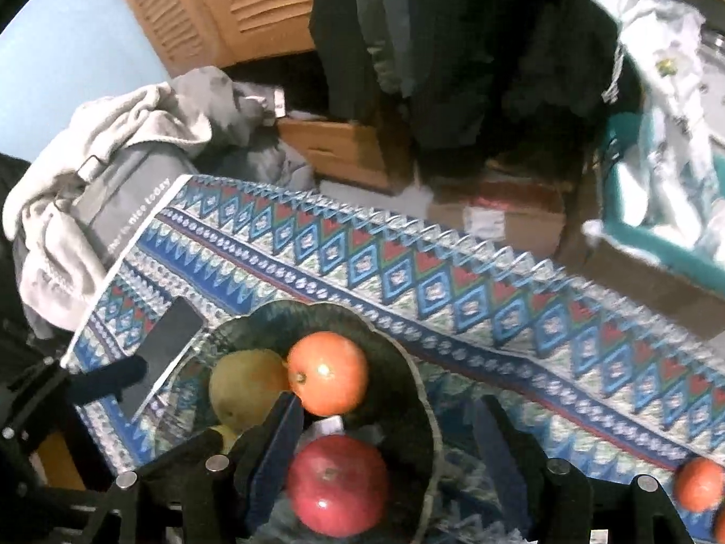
- How much distance separates the camera from the pear @ x=246, y=382?
- It's roughly 22.0 cm from the lens.
- In the real world, how wide is the orange @ x=329, y=372?
- Roughly 5.7 cm.
- Which has the lower depth value, the red apple @ x=338, y=483 or the orange @ x=329, y=372?
- It looks like the red apple is nearer.
